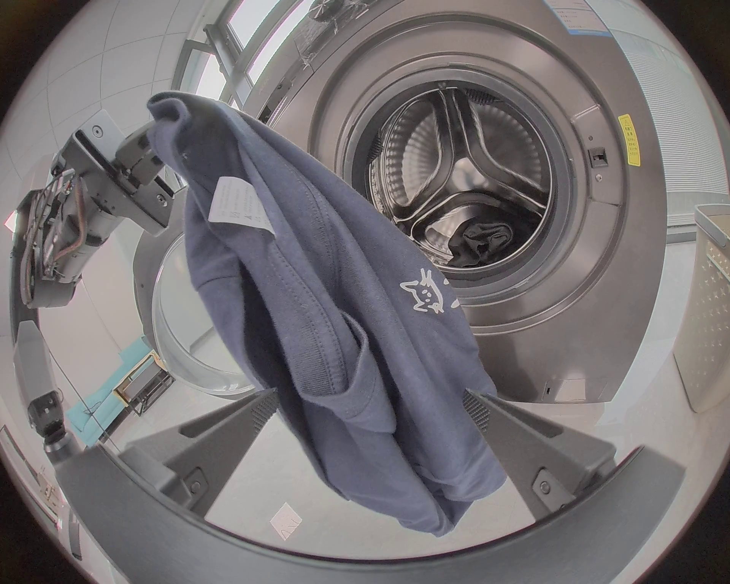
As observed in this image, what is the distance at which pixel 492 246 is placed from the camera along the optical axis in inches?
12.02

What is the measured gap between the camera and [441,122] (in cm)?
36.9

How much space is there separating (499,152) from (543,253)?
315mm

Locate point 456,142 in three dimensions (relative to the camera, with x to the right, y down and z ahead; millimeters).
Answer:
(216, -353, 373)

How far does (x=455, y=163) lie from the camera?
0.403 metres

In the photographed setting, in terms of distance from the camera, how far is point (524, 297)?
234 mm

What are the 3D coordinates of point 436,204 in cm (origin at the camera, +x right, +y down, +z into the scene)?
(19.4, -24.0, 49.9)

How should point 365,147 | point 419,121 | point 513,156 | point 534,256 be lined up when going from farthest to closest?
point 419,121 → point 513,156 → point 365,147 → point 534,256

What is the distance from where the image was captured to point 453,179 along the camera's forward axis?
0.428m

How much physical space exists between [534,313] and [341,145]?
388 millimetres

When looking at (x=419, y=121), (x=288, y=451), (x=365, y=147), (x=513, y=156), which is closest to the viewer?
(x=365, y=147)

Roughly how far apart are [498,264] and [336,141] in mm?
329

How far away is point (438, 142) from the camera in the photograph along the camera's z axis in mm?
402

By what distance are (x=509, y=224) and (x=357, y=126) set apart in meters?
0.291

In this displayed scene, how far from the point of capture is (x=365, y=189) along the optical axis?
0.315 meters

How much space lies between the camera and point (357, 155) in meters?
0.259

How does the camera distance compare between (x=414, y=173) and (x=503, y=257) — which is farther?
(x=414, y=173)

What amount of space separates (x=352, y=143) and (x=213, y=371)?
0.483m

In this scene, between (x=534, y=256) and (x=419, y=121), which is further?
(x=419, y=121)

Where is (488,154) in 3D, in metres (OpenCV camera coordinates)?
(0.282, -0.315, 0.349)

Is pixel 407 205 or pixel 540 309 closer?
pixel 540 309

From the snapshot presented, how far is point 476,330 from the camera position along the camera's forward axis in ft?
1.013

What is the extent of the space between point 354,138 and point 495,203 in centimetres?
36.7
